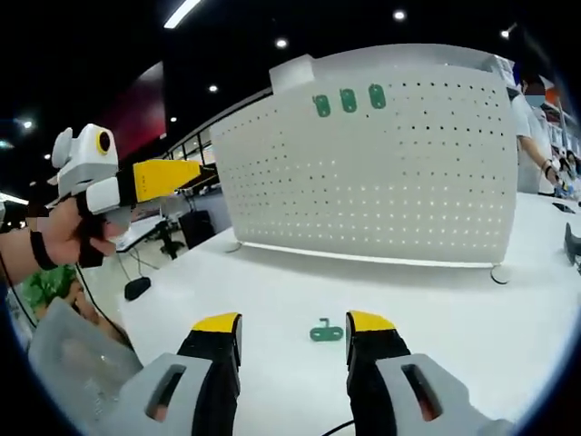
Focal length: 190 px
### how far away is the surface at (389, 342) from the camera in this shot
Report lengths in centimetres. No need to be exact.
Roughly 7 cm.

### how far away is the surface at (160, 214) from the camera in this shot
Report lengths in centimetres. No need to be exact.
Roughly 66 cm.

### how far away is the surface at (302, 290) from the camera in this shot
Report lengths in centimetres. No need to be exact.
Roughly 33 cm.

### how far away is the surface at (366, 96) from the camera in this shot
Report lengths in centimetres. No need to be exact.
Roughly 25 cm.

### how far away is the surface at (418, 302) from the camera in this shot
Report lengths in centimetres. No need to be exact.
Roughly 23 cm.

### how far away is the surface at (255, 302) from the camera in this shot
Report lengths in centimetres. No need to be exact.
Roughly 32 cm.

